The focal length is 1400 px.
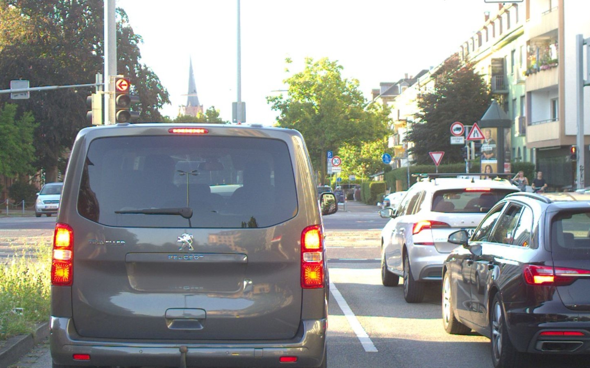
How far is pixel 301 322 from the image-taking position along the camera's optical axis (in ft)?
29.2

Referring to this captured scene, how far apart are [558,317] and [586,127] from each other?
62040 millimetres

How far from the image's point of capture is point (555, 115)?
77.5m

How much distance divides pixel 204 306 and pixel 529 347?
3024 millimetres

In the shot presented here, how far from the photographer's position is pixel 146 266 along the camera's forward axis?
8.90m

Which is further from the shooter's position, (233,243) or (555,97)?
(555,97)

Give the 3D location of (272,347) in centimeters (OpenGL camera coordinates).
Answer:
(-14, -103, -885)

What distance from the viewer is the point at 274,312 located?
893 cm

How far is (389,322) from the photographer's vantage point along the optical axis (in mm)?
15260

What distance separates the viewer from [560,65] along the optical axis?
238 ft

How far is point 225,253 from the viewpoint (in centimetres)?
887

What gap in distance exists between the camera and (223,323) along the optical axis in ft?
29.2

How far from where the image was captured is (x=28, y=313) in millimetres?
13727

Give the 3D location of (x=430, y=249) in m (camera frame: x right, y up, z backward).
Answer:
(1.63, -0.78, -16.90)

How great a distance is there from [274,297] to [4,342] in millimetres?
3662

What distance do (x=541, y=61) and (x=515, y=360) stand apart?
68100 millimetres

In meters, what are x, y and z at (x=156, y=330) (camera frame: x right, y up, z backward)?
(-0.88, -0.93, -8.89)

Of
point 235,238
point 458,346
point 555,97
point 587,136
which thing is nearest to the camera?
point 235,238

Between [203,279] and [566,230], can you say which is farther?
[566,230]

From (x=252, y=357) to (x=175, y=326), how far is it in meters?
0.55

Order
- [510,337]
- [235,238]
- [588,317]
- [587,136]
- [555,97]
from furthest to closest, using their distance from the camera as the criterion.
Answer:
[555,97]
[587,136]
[510,337]
[588,317]
[235,238]

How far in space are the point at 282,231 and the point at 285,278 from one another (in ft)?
1.00

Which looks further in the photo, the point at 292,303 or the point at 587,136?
the point at 587,136
